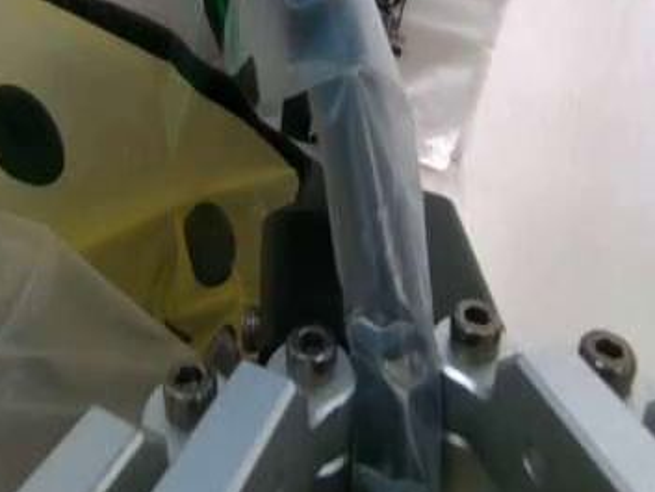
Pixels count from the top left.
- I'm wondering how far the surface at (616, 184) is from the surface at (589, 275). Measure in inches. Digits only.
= 2.1
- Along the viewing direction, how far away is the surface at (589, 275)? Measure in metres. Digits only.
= 0.432
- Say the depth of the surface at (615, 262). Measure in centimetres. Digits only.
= 42.6
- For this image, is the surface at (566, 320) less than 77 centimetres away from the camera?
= Yes.
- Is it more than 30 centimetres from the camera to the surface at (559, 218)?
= Yes.
